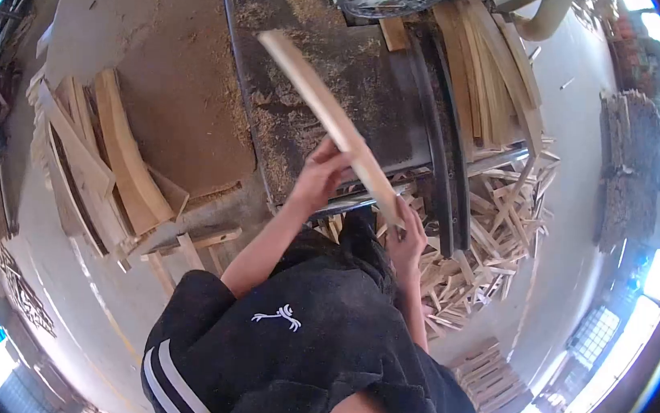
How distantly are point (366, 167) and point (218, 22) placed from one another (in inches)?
19.67

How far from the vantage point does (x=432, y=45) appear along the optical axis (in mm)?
476

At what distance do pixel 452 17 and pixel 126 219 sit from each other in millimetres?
952

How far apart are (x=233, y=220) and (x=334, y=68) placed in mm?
1174

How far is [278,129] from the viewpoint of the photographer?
50.1 centimetres

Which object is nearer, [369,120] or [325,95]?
[325,95]

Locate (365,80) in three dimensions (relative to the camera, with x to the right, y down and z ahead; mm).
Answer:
(82, -279, 499)

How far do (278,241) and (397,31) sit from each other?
1.760 feet

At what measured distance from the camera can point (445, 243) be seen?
0.595 m

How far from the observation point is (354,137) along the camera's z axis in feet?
1.472

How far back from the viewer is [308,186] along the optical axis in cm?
44.5

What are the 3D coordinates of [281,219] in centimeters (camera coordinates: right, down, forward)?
(-9.0, 2.5, 45.3)

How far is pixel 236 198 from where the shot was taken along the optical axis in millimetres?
1346

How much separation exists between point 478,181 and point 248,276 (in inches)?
38.74

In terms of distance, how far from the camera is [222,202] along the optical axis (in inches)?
52.06

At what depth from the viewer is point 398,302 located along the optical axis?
520mm

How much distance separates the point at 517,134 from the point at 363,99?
44.6 cm

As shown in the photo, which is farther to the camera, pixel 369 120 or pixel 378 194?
pixel 369 120

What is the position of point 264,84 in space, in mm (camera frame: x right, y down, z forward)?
(-140, -261, 471)

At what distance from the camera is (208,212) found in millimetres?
1323
